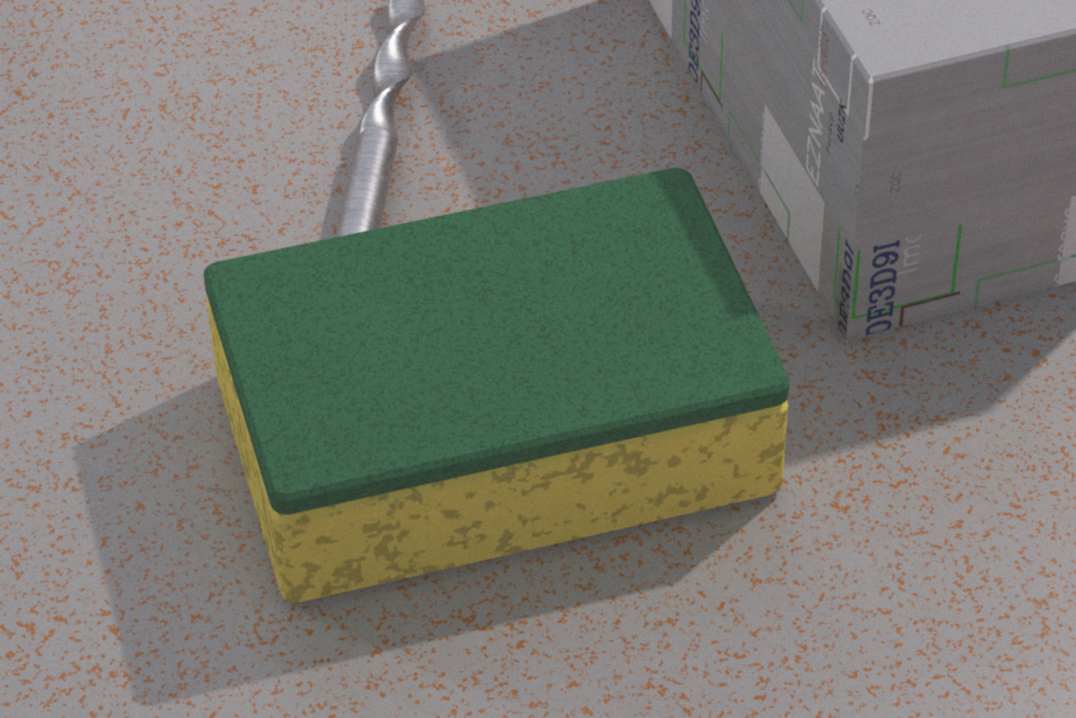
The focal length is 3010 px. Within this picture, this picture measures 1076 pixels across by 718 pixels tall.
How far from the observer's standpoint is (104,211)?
0.678 metres

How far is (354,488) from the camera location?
1.891ft

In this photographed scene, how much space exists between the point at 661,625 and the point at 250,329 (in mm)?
102

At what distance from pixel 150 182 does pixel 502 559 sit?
0.457ft

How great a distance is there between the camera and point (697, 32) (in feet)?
2.279

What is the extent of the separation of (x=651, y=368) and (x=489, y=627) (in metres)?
0.060

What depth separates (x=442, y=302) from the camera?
0.609 metres

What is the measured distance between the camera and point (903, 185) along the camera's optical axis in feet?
2.025

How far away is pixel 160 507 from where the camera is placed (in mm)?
616

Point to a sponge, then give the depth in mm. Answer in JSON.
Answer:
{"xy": [494, 382], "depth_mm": 593}

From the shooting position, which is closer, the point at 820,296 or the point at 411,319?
the point at 411,319

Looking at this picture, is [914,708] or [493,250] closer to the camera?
[914,708]

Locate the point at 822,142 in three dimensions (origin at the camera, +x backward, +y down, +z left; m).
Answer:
(-0.629, -0.045, -0.059)

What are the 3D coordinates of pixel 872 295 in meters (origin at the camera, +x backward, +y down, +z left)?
(-0.638, -0.013, -0.071)

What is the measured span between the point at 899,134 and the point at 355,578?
5.55 inches

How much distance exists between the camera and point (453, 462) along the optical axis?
0.579m

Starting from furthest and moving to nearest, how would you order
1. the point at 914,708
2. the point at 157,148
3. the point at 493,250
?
the point at 157,148 > the point at 493,250 > the point at 914,708

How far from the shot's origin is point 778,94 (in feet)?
2.128
